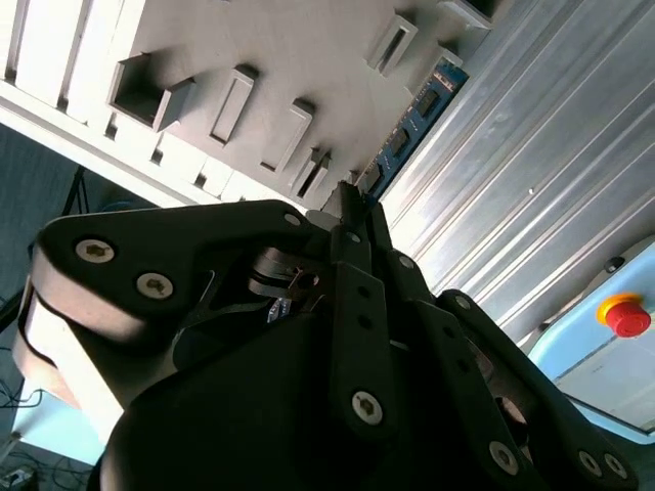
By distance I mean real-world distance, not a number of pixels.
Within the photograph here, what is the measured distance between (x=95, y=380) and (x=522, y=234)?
0.35 m

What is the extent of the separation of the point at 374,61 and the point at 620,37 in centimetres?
16.9

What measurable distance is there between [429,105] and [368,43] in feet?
0.53

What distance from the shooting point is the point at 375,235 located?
142 mm

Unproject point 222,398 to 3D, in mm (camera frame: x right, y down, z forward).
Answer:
(-16, 25, 64)

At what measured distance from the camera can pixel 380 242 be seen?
0.14 metres

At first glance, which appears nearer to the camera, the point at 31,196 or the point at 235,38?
the point at 235,38

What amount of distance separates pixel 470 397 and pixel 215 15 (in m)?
0.28

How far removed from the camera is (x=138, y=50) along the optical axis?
0.29 meters

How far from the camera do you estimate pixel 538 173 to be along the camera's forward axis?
12.69 inches

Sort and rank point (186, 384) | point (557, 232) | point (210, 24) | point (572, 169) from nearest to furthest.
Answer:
point (186, 384) < point (210, 24) < point (572, 169) < point (557, 232)

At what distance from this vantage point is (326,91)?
29.4 cm

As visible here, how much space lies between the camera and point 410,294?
0.12 meters

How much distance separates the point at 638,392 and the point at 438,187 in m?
0.30

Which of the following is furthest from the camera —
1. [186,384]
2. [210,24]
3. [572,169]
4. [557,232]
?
[557,232]

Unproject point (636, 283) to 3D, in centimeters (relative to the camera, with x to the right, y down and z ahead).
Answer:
(24.9, 3.3, 32.2)

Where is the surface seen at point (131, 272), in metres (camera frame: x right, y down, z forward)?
(-0.036, 0.006, 0.075)

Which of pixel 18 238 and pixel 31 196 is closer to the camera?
pixel 31 196

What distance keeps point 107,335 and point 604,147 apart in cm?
35.8

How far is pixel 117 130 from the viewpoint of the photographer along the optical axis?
32.8 cm

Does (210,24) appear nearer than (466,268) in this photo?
Yes

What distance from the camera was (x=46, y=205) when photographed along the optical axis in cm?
131.0

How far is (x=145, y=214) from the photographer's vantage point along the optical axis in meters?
0.09
